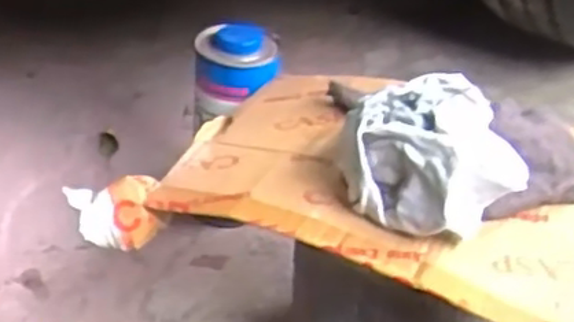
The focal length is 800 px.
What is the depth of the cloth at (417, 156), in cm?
57.8
